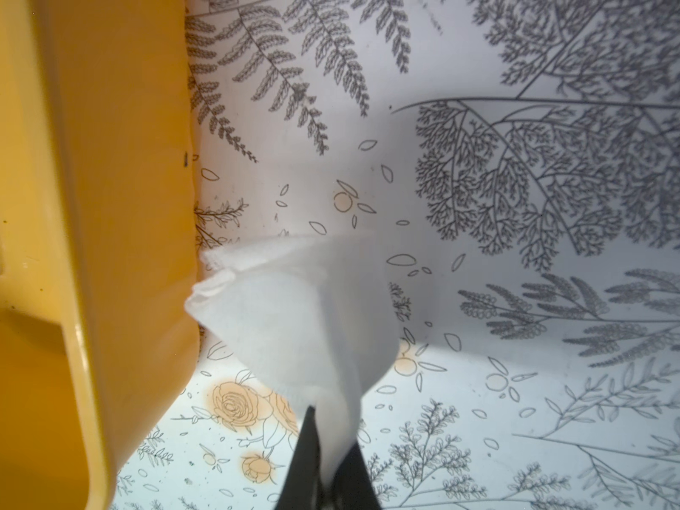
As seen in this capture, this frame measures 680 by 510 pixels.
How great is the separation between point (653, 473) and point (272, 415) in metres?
0.163

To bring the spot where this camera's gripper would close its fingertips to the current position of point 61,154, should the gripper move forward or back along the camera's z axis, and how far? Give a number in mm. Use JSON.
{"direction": "back", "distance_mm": 40}

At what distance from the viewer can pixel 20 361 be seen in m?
0.151

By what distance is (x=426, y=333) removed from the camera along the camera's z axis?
0.123 meters

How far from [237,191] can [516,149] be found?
0.105 metres

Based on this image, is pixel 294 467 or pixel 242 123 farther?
pixel 242 123

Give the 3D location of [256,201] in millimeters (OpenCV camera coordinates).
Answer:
(-35, -21, 119)

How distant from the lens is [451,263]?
0.114 m

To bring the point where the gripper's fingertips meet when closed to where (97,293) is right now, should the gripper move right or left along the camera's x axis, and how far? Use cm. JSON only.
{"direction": "left", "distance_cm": 5.5}

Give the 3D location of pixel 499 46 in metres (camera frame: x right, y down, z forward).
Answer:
(0.051, -0.062, 0.095)

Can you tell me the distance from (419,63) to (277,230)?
7.7 cm

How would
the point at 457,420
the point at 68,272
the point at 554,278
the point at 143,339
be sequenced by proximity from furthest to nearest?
the point at 457,420
the point at 554,278
the point at 143,339
the point at 68,272

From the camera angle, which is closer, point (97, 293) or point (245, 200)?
point (97, 293)

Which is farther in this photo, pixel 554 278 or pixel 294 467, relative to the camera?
pixel 554 278

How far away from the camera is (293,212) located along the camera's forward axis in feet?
0.388

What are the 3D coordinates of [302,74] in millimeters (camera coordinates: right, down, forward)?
(-14, -62, 105)

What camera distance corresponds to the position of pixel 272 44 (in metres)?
0.104

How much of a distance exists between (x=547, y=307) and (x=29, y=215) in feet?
0.790

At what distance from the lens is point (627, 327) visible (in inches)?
4.33

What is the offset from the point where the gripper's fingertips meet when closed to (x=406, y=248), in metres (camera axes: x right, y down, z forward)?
(0.031, -0.054, 0.021)

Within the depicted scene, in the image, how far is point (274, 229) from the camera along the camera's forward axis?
0.396ft

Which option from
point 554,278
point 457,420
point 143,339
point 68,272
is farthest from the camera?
point 457,420

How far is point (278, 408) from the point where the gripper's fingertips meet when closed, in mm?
60

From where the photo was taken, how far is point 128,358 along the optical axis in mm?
81

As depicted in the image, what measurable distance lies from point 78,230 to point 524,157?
13.0 cm

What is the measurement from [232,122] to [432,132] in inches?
3.02

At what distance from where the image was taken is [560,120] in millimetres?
98
